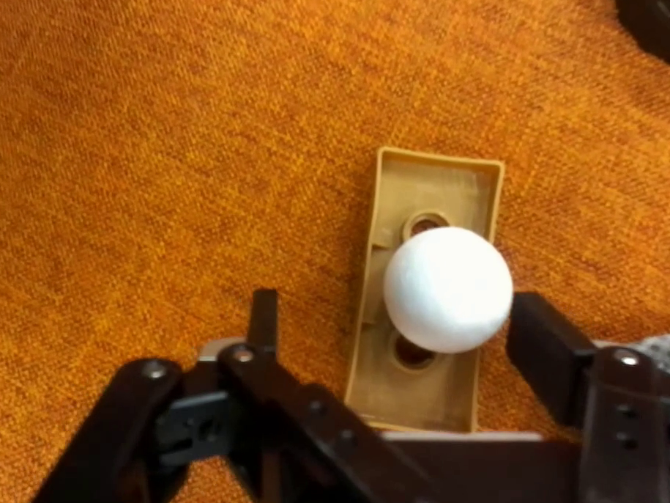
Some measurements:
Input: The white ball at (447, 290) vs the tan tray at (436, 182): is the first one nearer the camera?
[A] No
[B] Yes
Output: B
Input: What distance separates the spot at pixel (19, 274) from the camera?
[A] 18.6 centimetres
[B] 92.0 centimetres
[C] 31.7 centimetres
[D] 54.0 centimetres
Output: A
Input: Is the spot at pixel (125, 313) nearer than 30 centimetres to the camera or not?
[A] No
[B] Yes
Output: B
